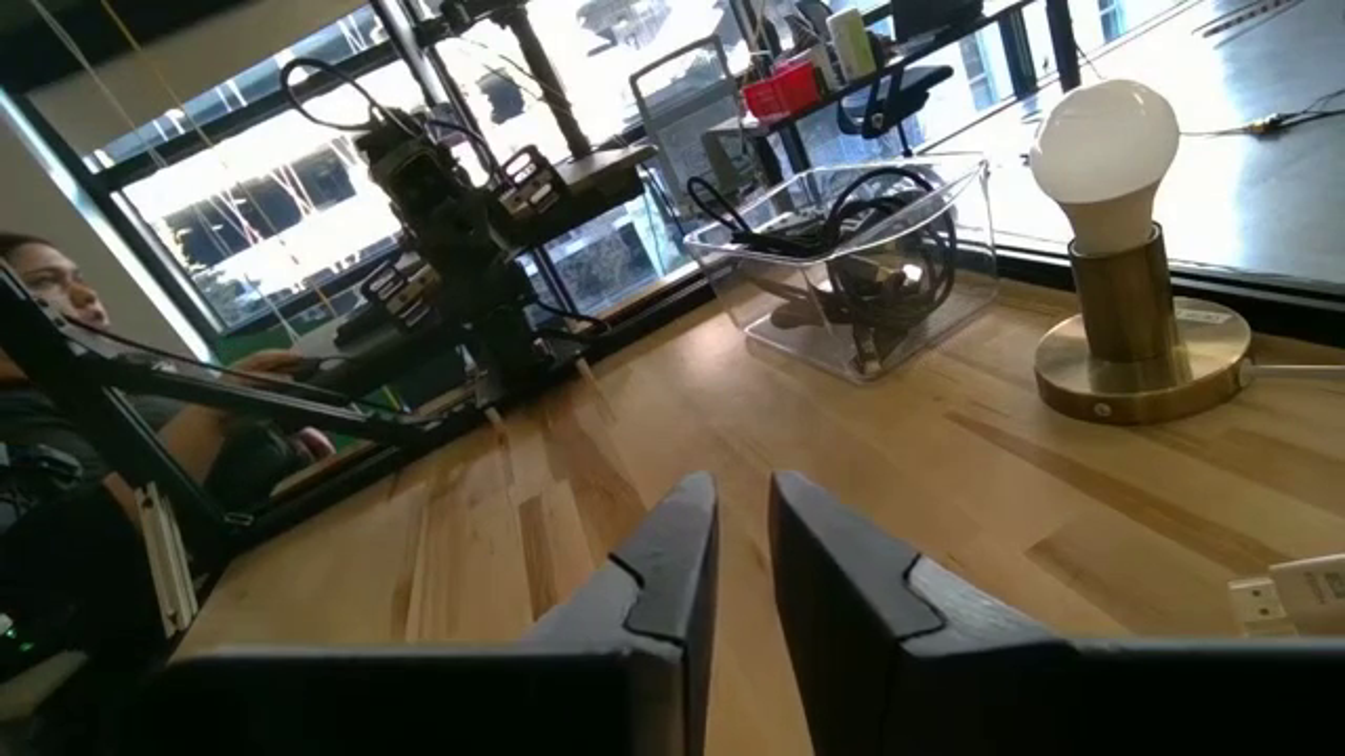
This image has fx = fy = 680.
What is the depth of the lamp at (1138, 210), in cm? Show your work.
Actual size ≈ 15.4 cm
Opposite edges: (1135, 82), (1145, 420)
Size in pixels = √((1145 - 1135)² + (420 - 82)²) = 338 px
Depth = focal length · actual size / size in pixels = 680 · 15.4 / 338 = 31.0 cm
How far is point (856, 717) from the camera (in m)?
0.069
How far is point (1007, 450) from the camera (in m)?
0.352
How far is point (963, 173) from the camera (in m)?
0.436
